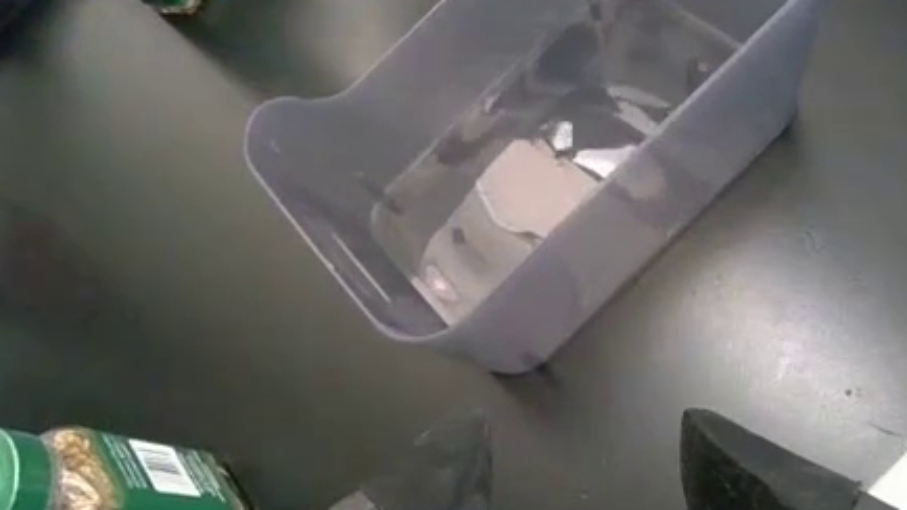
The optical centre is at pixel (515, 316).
Give three numbers, x, y, z, in inches: the position of the green-lidded spice jar relative to the camera, with axes x right, y down, z forward.
(-6.0, 2.3, 8.9)
